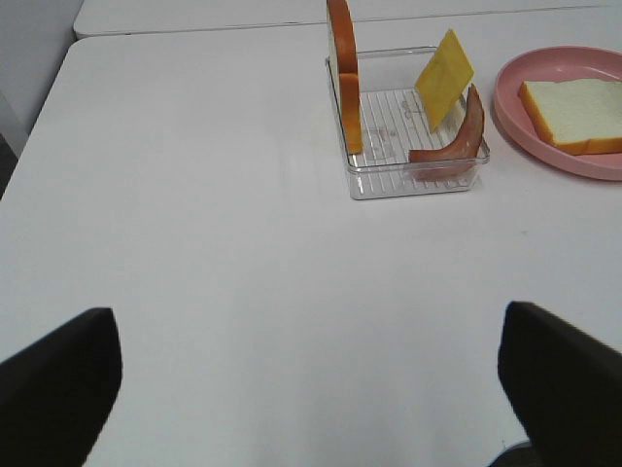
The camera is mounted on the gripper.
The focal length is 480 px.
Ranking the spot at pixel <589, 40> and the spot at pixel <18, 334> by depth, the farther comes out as the spot at pixel <589, 40>.
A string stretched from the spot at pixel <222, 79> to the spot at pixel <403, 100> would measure 23.0 centimetres.
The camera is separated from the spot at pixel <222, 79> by 61.3 centimetres.
